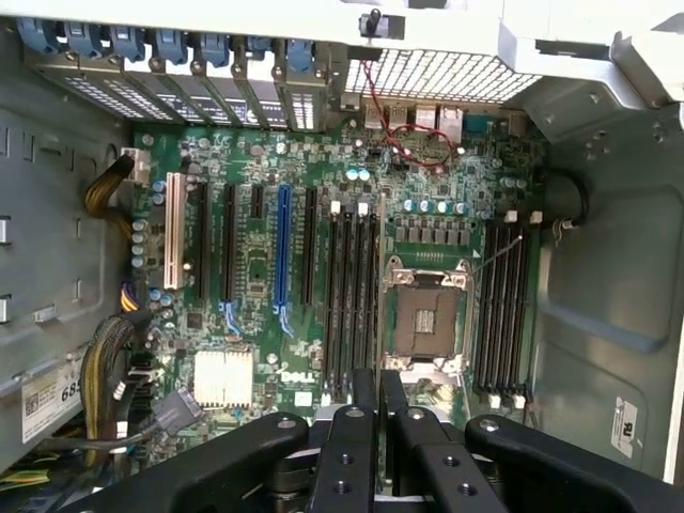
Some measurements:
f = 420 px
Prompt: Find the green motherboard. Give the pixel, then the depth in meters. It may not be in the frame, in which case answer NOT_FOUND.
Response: x=257, y=278, 0.331m

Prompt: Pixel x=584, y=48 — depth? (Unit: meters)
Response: 0.198

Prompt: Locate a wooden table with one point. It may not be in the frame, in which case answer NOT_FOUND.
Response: NOT_FOUND

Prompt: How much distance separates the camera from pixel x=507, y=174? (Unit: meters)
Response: 0.335

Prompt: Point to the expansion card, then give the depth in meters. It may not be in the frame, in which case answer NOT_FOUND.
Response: NOT_FOUND

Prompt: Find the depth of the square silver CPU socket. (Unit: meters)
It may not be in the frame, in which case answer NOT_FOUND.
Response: 0.341

